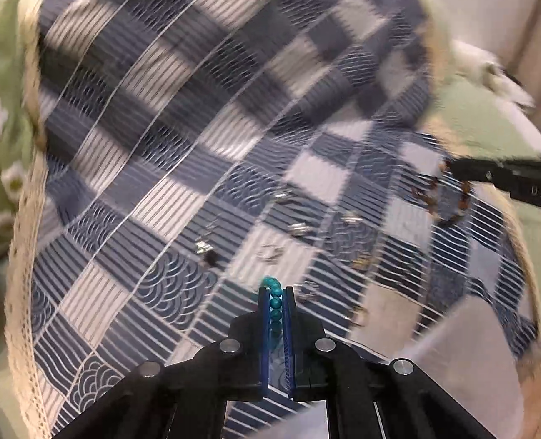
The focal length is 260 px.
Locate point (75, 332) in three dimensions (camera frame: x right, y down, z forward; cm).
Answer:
(-21.0, 11.8, 19.5)

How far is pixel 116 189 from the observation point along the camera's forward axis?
31.1 cm

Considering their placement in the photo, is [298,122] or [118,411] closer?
[118,411]

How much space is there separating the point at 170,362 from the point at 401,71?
57.9 cm

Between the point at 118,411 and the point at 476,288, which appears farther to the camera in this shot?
the point at 476,288

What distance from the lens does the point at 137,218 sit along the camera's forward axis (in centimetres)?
28.8

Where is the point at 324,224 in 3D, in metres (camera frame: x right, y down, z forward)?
(0.066, 0.006, 0.308)

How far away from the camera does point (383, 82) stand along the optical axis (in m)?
0.405

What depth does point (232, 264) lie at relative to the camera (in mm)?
266

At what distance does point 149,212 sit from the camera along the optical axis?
295mm

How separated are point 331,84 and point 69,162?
1.419 feet

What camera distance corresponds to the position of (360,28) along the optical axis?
324 millimetres

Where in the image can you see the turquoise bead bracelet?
[274, 307]

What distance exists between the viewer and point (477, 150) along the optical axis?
36.6 cm

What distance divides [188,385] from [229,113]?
375 millimetres

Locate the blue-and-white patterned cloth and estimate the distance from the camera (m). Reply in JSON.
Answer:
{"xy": [170, 213], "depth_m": 0.297}

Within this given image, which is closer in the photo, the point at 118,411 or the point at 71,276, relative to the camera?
the point at 118,411

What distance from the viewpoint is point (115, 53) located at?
0.785ft

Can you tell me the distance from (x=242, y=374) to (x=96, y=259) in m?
0.266
